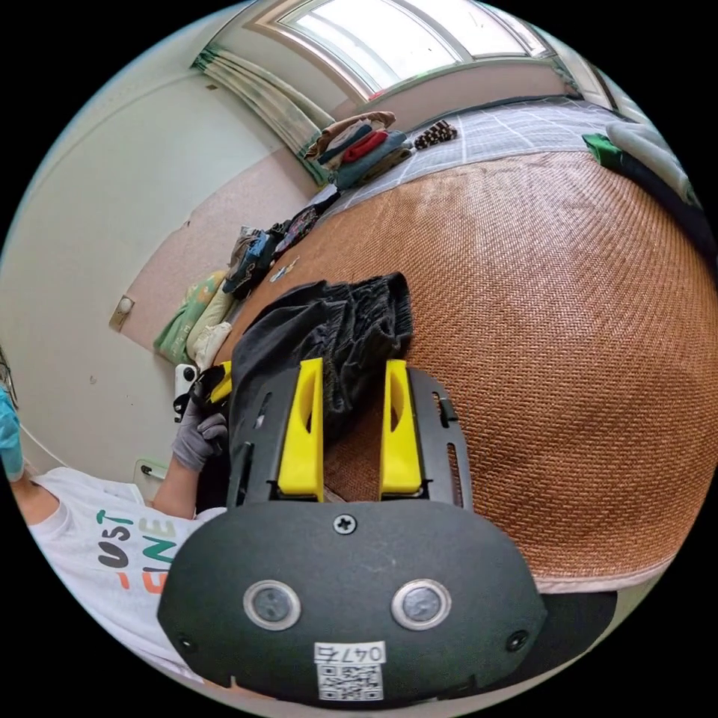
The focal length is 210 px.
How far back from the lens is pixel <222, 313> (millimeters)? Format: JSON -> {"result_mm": 1139}
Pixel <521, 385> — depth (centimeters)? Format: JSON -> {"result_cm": 16.6}
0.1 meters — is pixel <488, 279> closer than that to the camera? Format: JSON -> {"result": false}
